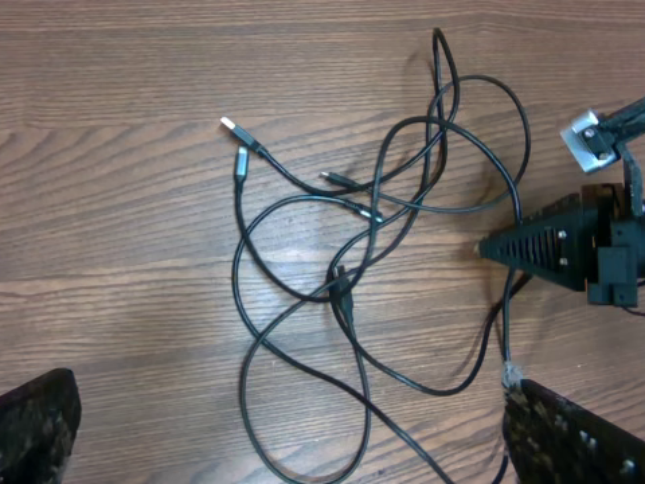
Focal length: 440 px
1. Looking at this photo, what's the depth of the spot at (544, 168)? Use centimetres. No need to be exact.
About 45 cm.
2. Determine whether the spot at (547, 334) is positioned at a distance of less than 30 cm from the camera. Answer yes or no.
No.
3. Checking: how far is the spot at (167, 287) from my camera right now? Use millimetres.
About 353 mm.
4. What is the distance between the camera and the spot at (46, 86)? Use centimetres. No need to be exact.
About 35 cm.
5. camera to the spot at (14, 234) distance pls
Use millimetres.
About 333 mm.
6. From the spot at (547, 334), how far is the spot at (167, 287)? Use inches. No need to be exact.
About 14 in.
